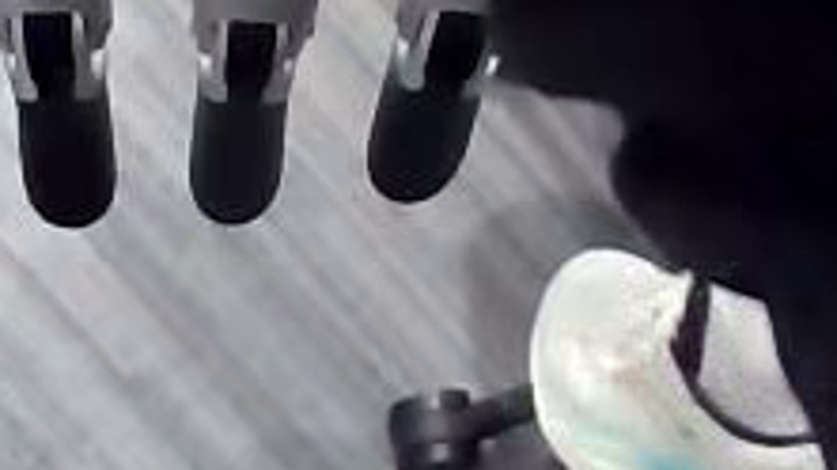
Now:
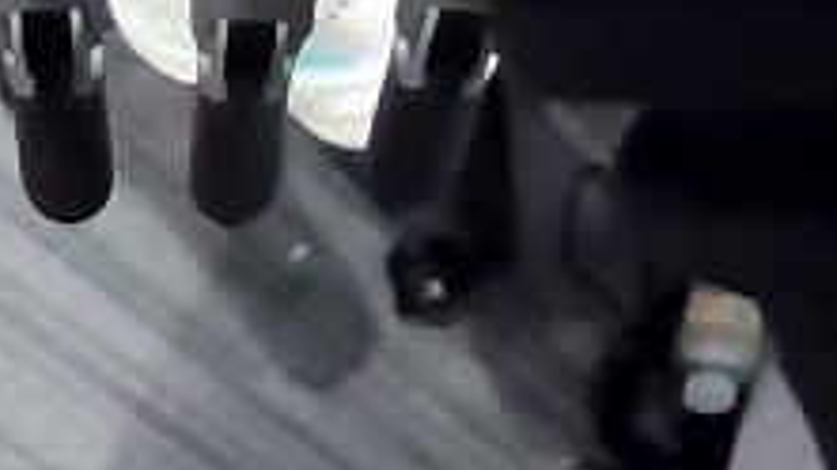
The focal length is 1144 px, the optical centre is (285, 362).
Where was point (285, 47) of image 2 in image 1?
on the gripper
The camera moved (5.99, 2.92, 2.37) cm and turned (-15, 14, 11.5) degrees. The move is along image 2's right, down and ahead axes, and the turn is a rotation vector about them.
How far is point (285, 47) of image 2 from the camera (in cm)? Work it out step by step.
In image 1: it moves with the camera, so can't triangulate
Depth by eye: about 15.7 cm
